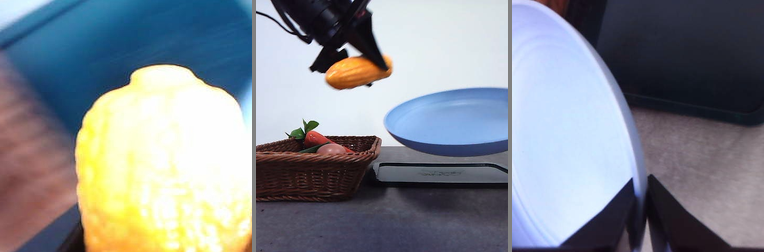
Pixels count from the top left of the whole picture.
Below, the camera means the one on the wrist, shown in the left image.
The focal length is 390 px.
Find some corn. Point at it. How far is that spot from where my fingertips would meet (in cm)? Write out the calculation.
Where the fingertips would meet: at (175, 199), depth ≈ 12.3 cm
Corn: at (165, 193), depth ≈ 7.9 cm
Forward = object depth - fingertip depth = 7.9 - 12.3 = -4.4 cm
Right of the fingertips ≈ -0.2 cm
Down from the fingertips ≈ -1.2 cm
Straight-line distance = sqrt(forward^2 + right^2 + down^2) = sqrt((-4.4)^2 + (-0.2)^2 + (-1.2)^2) = 4.6 cm
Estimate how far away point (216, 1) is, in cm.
39.0
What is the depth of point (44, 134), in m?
0.229
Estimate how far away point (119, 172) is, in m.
0.082
